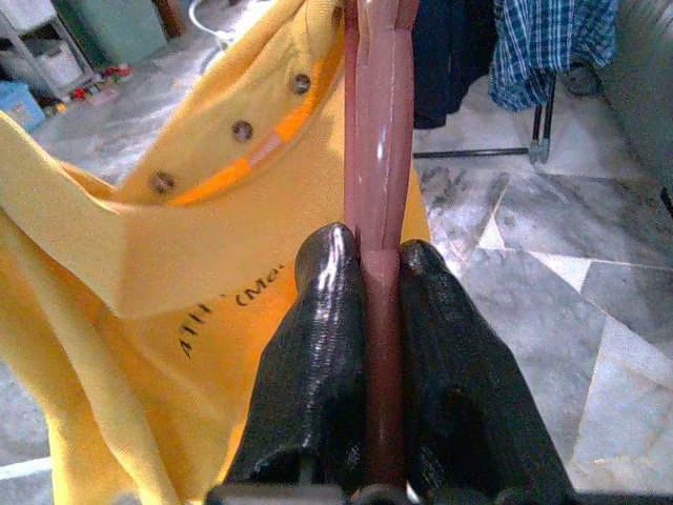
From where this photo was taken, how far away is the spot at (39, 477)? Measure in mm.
The camera is 849 millimetres from the spot at (39, 477).
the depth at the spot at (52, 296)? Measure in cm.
The depth is 15.8 centimetres.
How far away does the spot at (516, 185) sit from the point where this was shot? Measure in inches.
Looks like 46.2 inches.
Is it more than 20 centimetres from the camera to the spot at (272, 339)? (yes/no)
no
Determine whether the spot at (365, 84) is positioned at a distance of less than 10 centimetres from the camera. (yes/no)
yes
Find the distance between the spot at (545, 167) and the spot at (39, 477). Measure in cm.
approx 142.1 centimetres
